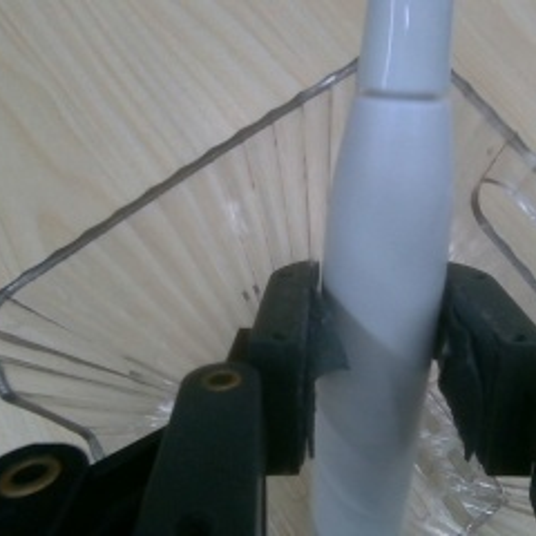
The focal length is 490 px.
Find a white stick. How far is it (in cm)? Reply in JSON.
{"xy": [389, 204], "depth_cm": 8.3}
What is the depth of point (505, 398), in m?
0.073
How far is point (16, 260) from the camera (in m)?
0.192
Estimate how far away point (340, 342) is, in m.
0.091
